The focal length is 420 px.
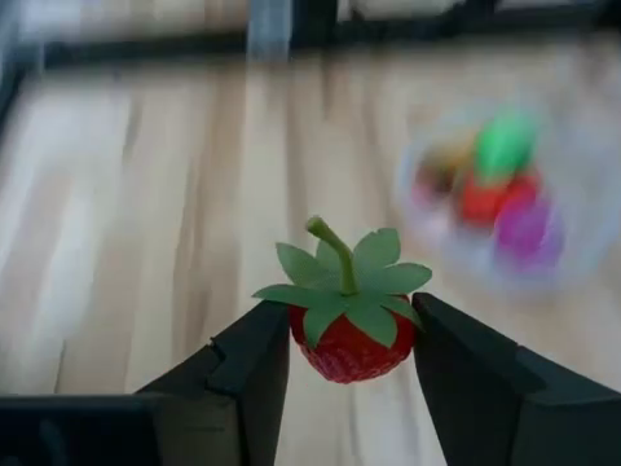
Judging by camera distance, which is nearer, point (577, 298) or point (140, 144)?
point (577, 298)

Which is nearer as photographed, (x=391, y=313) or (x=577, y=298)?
(x=391, y=313)

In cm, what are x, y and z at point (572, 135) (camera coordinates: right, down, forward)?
(22.6, -8.4, 35.8)

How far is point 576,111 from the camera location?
1.207 ft

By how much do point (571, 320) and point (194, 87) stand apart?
0.375 meters

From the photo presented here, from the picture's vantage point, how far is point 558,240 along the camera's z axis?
0.320 metres

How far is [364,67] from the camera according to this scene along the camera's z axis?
0.403 meters

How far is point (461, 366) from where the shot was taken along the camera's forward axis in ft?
0.241

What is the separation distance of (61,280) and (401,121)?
312mm

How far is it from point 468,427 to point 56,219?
36.9 cm

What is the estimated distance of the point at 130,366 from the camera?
0.971 feet

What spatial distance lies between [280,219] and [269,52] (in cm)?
18.8

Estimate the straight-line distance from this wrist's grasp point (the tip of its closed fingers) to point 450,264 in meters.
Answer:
0.228

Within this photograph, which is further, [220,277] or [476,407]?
[220,277]

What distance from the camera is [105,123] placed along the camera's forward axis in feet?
1.275

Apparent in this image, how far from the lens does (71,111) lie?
39.7cm

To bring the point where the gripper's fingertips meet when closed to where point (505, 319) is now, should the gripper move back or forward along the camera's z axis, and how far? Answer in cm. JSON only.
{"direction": "forward", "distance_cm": 18.8}

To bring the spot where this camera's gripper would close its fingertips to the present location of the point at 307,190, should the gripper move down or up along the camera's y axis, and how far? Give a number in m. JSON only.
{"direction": "up", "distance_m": 0.055}

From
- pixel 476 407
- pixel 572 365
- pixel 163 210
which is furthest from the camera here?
pixel 163 210

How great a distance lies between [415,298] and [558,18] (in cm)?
45.2

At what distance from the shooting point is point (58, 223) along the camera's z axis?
1.138ft

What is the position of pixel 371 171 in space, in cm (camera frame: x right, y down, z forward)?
(5.2, -5.2, 35.4)

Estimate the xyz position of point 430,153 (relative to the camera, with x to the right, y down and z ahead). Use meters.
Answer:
(0.102, -0.068, 0.358)

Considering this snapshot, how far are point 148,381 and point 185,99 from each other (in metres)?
0.254

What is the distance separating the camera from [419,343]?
0.095 metres

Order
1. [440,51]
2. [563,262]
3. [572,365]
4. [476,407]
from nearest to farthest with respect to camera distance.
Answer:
[476,407]
[572,365]
[563,262]
[440,51]

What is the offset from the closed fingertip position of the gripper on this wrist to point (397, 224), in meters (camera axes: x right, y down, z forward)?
(0.059, -0.027, 0.224)
